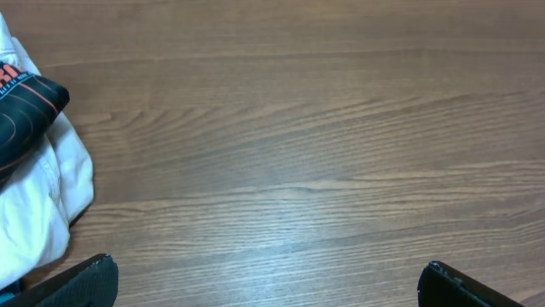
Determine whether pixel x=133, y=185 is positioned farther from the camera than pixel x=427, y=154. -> no
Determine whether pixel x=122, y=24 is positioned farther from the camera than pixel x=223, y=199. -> yes
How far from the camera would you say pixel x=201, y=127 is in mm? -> 410mm
